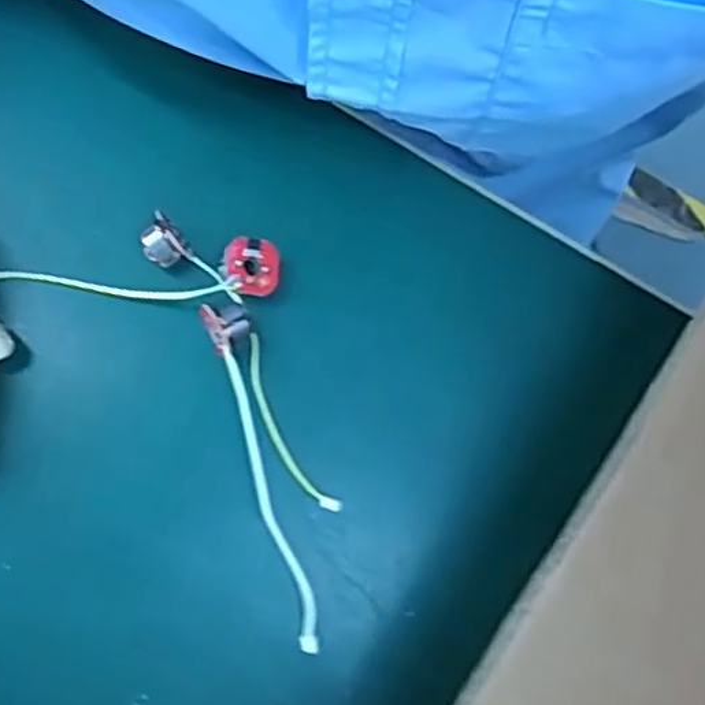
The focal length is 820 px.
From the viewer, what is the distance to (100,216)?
0.30 meters

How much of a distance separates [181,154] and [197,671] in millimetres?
183

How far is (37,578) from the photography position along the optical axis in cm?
26.6

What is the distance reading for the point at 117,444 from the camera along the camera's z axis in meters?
0.28

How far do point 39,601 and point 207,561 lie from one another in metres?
0.06

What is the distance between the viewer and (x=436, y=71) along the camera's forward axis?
0.24 m

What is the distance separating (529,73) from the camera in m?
0.24

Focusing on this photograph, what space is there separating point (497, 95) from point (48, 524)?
198 millimetres

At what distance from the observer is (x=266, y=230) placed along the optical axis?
12.22 inches

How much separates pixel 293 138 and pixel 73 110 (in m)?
0.09

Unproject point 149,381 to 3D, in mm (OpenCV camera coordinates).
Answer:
(-72, 9, 280)

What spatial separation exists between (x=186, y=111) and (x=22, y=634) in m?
0.20

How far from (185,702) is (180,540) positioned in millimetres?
49

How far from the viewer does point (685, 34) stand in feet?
0.71

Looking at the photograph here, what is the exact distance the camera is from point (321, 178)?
1.019ft

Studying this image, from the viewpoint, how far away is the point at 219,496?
28.0cm

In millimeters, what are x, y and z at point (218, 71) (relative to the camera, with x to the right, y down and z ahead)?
(-53, -111, 309)

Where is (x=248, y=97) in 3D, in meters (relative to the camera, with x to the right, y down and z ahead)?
(-0.042, -0.100, 0.310)
